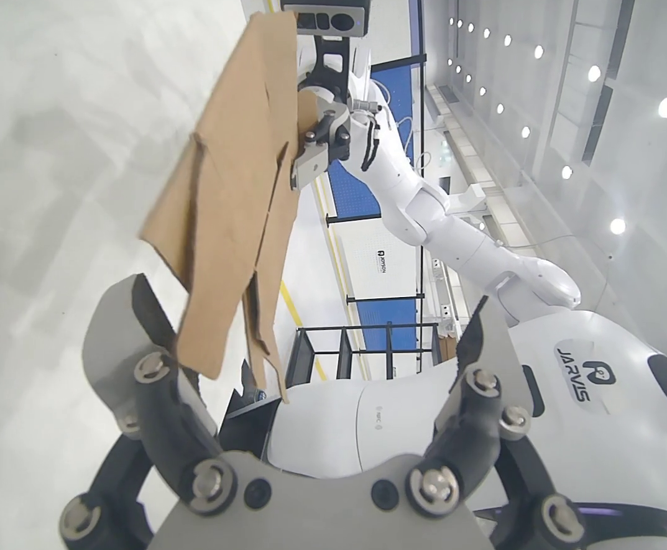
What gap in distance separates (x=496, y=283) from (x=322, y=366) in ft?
8.078

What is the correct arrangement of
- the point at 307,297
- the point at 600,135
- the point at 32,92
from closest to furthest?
the point at 32,92 < the point at 307,297 < the point at 600,135

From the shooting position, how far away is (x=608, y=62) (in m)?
3.450

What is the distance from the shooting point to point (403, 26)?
90.43 inches

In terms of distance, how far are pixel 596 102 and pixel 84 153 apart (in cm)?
551.1

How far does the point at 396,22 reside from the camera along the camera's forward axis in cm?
228.6

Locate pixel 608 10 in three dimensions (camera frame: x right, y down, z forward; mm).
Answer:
(3285, -3160, 3269)

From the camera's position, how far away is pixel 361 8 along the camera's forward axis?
21.0 centimetres

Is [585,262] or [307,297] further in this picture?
[585,262]

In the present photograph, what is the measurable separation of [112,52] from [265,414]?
2.158ft

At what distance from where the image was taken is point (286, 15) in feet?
0.460

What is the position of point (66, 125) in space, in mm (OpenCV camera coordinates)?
(-198, -112, 206)

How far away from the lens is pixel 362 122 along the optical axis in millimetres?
352

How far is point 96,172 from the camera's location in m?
0.230

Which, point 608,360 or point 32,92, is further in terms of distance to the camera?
point 608,360

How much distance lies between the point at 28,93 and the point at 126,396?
0.786 ft

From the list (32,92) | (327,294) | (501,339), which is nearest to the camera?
(501,339)

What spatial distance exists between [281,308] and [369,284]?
6.664 feet

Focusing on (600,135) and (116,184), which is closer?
(116,184)

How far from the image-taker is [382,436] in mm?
456

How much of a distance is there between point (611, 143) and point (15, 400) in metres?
5.406

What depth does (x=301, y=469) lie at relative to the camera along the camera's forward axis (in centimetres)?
49.2

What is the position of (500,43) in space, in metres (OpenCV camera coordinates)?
(3.025, -4.192, 5.292)
